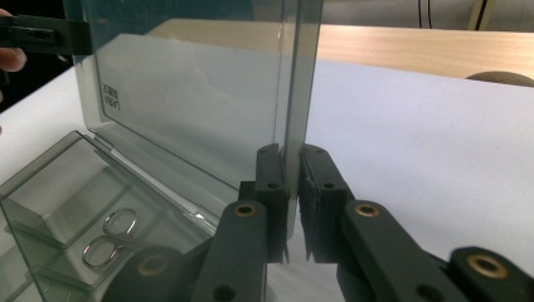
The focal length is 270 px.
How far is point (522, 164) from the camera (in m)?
0.140
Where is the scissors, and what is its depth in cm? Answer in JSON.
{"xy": [119, 238], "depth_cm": 17.7}
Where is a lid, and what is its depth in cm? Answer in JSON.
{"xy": [195, 74], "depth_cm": 14.0}
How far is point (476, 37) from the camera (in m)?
0.250
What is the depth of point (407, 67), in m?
0.251
